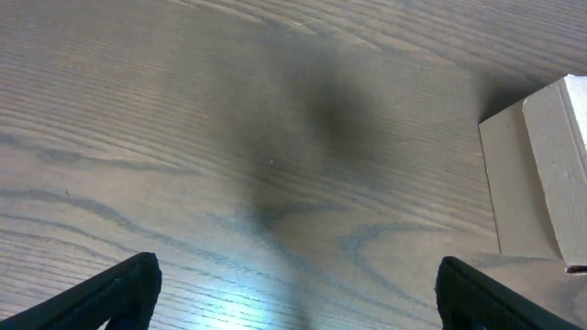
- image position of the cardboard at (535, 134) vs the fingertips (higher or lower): higher
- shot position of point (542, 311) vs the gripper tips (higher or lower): lower
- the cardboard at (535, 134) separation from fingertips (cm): 24.9
